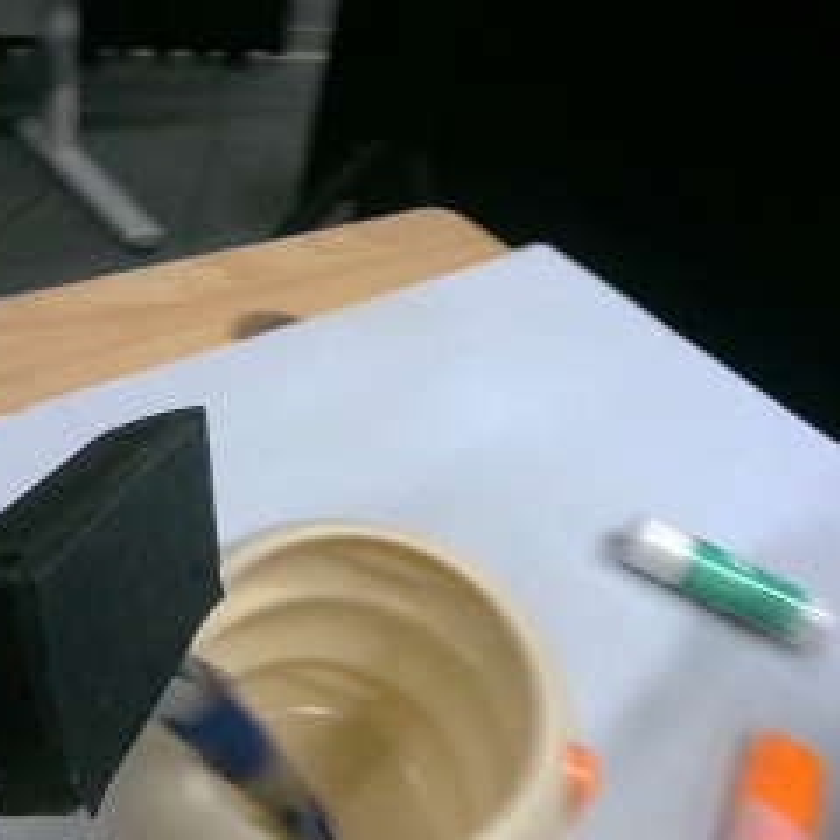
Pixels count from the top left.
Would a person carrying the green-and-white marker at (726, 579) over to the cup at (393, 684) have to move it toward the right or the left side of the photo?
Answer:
Left
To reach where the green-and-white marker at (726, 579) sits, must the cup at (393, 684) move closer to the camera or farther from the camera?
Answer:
Farther
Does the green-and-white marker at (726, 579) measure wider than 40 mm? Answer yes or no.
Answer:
No
